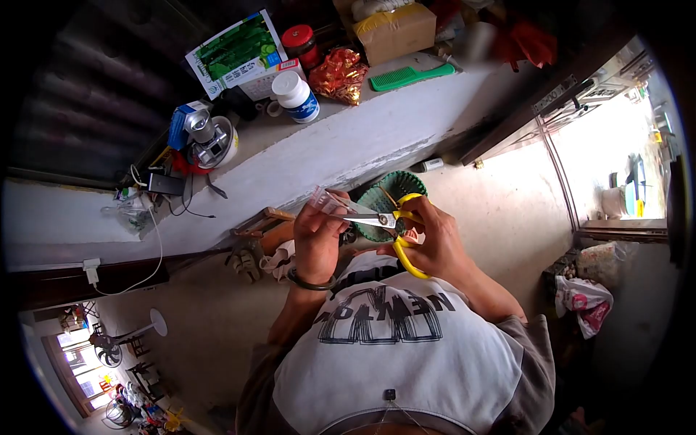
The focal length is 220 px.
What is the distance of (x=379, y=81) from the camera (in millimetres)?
432

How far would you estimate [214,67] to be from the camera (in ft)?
1.08

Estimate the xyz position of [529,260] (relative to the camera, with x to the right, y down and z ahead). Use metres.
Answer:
(1.531, 0.393, 1.343)

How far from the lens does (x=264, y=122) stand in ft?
1.54

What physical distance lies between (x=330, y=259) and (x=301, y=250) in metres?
0.05

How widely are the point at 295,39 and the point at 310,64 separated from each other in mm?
76

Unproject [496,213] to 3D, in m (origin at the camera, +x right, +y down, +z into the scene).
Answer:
(1.112, 0.001, 1.367)

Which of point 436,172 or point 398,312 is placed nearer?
point 398,312

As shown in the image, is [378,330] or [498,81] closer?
[378,330]

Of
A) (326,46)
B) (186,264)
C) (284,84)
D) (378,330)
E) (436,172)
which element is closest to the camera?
(378,330)

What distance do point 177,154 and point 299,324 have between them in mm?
557

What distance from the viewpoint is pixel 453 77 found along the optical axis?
42.8cm

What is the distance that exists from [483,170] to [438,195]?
16.51 inches

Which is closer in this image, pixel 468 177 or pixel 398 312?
pixel 398 312

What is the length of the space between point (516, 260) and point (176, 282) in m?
3.14

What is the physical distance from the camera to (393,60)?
0.43 m

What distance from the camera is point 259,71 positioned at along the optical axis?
369 mm

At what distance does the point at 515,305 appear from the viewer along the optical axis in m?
0.29

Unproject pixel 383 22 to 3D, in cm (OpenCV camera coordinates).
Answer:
(7.4, -36.3, 30.2)

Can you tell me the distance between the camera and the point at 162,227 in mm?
561

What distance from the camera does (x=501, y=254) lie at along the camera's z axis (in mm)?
1335

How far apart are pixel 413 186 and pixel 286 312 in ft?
3.85

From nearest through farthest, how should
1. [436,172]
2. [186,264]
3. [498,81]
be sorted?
[498,81] < [436,172] < [186,264]
